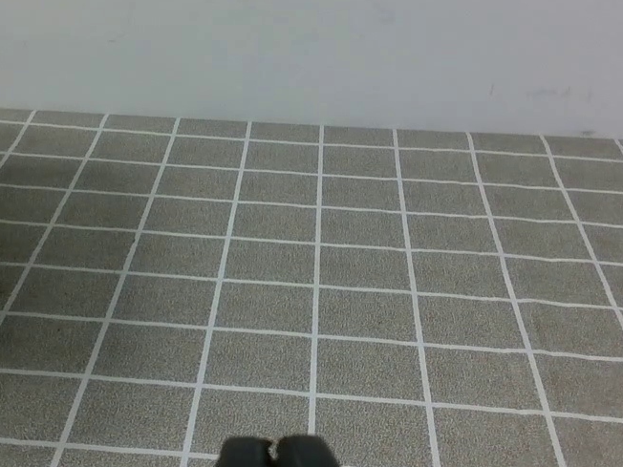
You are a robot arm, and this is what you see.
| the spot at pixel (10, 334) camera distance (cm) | 38 |
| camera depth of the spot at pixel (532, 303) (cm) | 43 |
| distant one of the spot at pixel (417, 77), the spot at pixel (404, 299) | spot at pixel (417, 77) |
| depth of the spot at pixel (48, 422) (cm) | 34 |
